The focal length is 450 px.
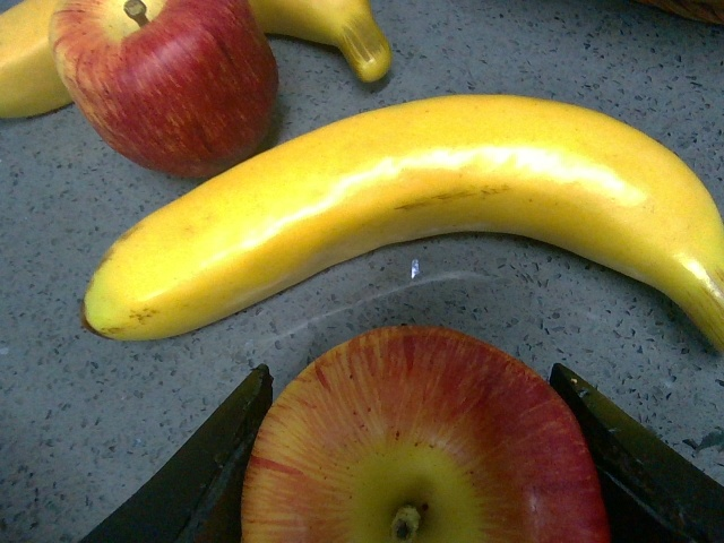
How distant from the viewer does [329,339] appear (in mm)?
148

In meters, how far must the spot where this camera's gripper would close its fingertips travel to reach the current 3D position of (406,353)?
0.027

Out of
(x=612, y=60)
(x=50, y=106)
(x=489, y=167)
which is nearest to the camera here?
(x=489, y=167)

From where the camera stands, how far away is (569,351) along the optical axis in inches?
5.37

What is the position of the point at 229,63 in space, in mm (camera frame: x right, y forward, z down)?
(-40, 136, -65)

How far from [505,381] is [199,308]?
94mm

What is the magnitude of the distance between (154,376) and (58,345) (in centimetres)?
4.2

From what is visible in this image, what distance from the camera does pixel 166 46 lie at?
0.127 metres

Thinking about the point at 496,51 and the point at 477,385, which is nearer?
the point at 477,385

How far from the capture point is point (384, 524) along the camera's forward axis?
0.068m

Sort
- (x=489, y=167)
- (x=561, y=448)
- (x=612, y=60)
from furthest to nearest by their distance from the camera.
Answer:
1. (x=612, y=60)
2. (x=489, y=167)
3. (x=561, y=448)

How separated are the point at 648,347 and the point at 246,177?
5.10 inches

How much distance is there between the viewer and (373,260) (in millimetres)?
157

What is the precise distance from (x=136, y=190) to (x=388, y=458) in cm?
16.4

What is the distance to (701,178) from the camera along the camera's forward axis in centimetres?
15.2

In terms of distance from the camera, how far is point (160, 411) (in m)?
0.147

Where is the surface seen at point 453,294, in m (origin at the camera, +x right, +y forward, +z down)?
(0.030, 0.148, 0.005)

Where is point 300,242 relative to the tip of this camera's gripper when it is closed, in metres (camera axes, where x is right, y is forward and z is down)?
(-0.027, 0.028, -0.032)

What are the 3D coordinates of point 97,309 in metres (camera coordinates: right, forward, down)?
(-0.078, 0.132, 0.009)

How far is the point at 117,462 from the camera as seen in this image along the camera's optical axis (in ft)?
0.468

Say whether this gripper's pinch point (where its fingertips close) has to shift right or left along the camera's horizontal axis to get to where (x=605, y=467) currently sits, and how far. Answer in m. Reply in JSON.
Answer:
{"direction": "right", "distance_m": 0.031}

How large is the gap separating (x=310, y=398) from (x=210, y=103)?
0.344 feet

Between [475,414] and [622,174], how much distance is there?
0.085 metres

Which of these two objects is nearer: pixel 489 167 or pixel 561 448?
pixel 561 448

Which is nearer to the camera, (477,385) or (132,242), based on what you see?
(477,385)

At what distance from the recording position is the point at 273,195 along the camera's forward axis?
0.419ft

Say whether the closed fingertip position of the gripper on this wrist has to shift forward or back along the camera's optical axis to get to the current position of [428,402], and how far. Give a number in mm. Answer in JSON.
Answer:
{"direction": "back", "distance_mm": 29}
